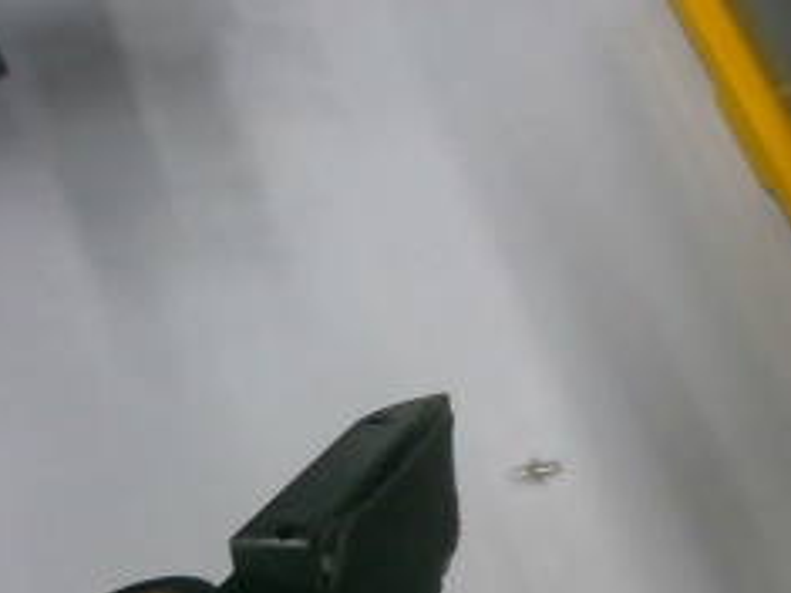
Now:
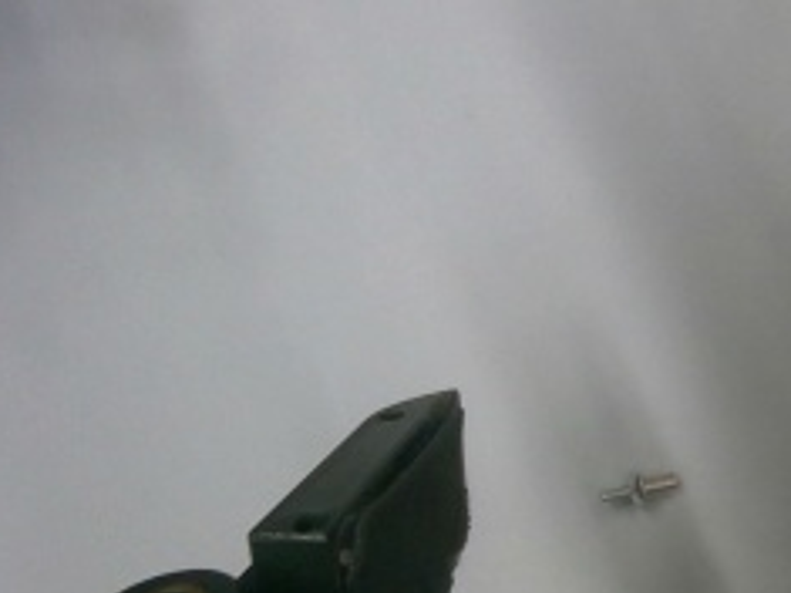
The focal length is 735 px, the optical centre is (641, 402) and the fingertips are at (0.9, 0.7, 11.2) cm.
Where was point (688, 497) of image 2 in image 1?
[569, 478]
